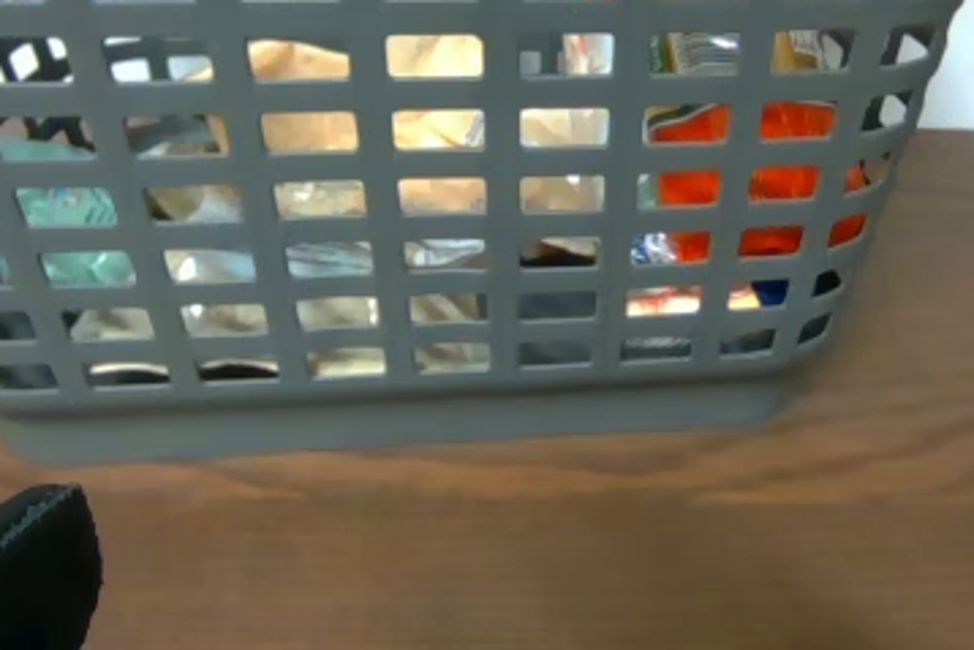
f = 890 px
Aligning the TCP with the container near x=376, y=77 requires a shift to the left.
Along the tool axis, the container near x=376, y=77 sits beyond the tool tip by 6 in.
